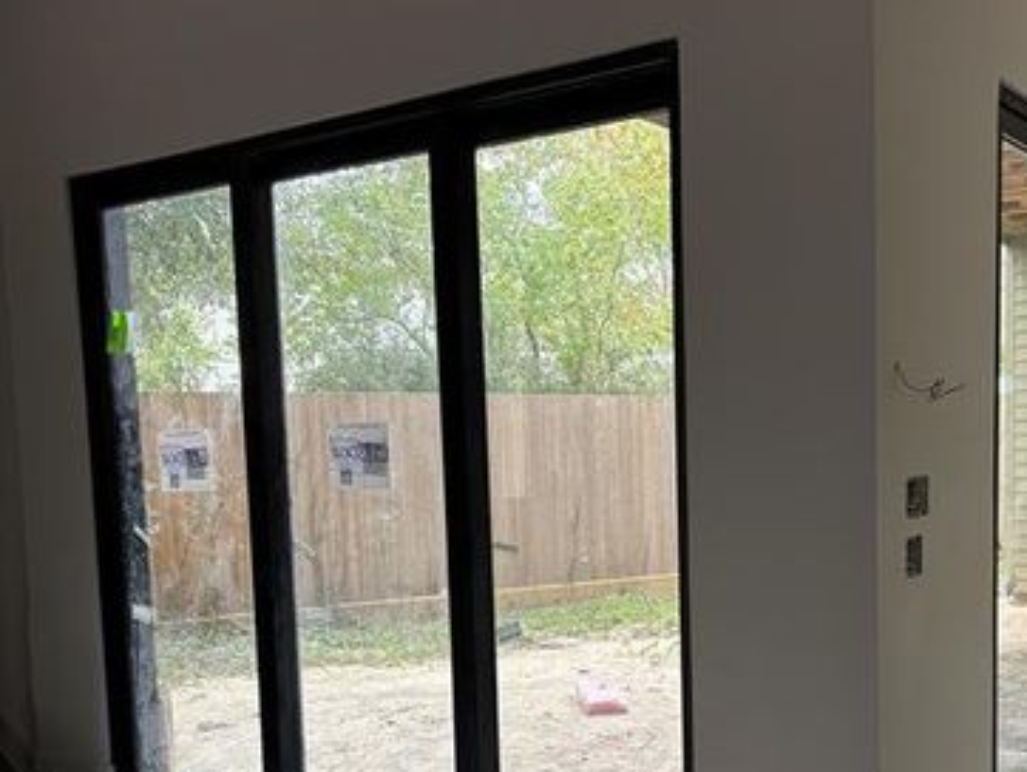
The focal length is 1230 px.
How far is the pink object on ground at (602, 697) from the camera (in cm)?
351.4
